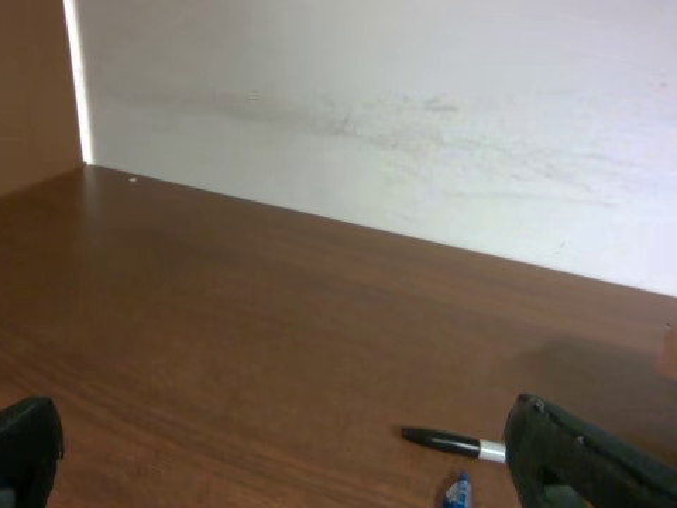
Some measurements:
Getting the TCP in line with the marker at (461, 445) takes one hundred eighteen millimetres right and one hundred eighty millimetres down.
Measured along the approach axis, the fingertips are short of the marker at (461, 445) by one hundred fifty millimetres.
